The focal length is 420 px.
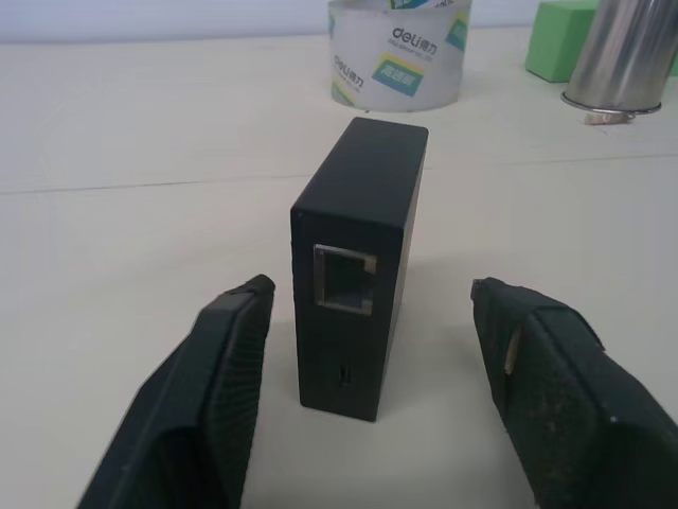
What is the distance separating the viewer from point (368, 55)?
0.913ft

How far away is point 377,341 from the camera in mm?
89

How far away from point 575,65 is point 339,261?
0.350m

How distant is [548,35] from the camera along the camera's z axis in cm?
33.1

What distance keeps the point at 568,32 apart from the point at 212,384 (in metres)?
0.371

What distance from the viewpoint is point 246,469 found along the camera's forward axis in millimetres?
75

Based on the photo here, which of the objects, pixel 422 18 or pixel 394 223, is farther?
pixel 422 18

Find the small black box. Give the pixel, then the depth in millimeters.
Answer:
(359, 260), 81 millimeters

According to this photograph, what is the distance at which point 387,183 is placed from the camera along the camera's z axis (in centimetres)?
8.9

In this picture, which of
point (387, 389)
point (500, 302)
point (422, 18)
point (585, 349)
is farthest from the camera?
point (422, 18)

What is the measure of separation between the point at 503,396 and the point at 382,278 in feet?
0.111

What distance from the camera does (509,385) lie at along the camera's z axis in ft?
0.264

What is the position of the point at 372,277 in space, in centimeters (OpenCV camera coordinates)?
(0.7, 0.4, 8.2)

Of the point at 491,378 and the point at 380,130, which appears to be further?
the point at 380,130

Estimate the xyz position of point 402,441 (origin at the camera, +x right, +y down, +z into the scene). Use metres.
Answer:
(0.015, 0.043, 0.097)

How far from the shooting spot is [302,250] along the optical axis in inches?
3.26

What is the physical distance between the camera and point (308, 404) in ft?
0.342
